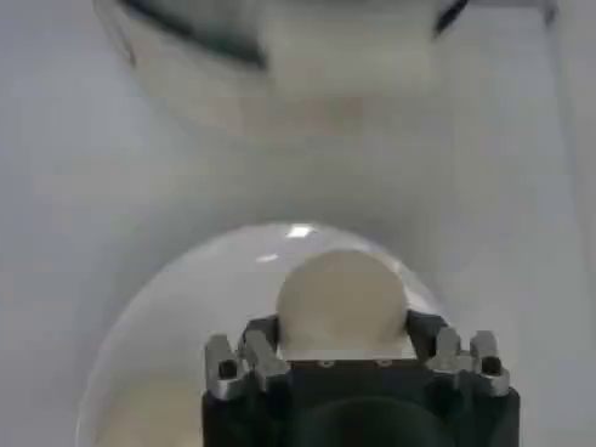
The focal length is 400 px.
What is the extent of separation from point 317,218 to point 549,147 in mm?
281

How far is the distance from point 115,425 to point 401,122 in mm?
365

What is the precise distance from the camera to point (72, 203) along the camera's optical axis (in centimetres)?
33.6

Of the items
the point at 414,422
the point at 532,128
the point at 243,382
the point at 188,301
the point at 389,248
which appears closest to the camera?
the point at 414,422

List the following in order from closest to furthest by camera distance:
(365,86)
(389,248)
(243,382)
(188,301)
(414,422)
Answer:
(414,422) < (243,382) < (365,86) < (188,301) < (389,248)

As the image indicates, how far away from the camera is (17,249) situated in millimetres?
324

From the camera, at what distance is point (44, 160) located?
338 millimetres

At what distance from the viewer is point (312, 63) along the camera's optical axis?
0.177 meters

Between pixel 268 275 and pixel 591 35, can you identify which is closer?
pixel 268 275

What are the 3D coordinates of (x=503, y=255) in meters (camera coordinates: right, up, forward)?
(0.212, -0.033, 0.393)

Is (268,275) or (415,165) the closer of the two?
(268,275)

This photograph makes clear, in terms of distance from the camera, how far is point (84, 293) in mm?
326

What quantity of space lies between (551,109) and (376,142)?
0.222 m

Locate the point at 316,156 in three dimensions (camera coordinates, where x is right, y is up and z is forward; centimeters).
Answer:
(1.8, 6.4, 37.7)

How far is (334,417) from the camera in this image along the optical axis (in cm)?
10.7

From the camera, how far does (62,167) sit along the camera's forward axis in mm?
339

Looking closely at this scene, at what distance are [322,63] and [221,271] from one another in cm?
19.9

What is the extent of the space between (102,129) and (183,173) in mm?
76

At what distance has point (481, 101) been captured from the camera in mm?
417

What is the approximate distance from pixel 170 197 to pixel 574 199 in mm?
424

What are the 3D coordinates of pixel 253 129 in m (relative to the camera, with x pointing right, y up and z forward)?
(-0.040, 0.086, 0.368)

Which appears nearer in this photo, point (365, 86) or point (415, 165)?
point (365, 86)

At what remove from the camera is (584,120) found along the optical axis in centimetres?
41.6
